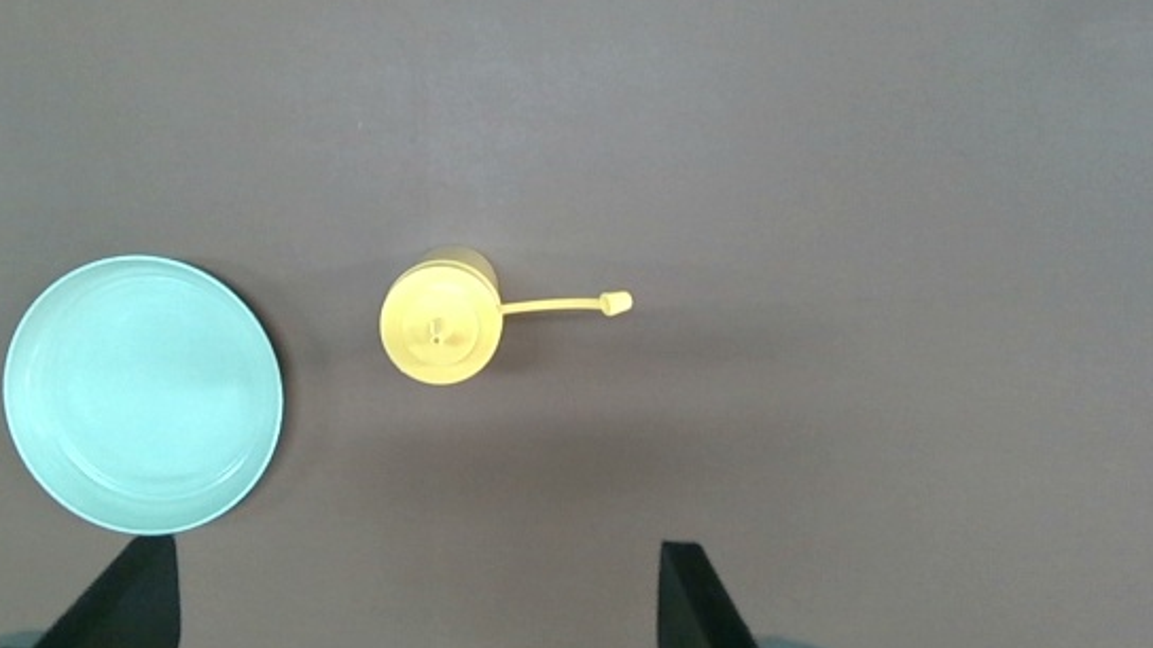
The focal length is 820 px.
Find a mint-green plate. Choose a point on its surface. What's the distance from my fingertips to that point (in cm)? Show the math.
Where the fingertips would meet: pixel (425, 562), depth ~ 16.4 cm
Mint-green plate: pixel (143, 375), depth ~ 58.7 cm
Ahead = object depth - fingertip depth = 58.7 - 16.4 = 42.3 cm
Right of the fingertips ~ -23.1 cm
Down from the fingertips ~ 2.1 cm
Total distance = sqrt(ahead**2 + right**2 + down**2) = sqrt(42.3**2 + (-23.1)**2 + 2.1**2) = 48.2 cm
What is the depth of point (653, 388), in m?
0.58
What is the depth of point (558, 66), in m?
0.56
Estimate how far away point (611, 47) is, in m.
0.56
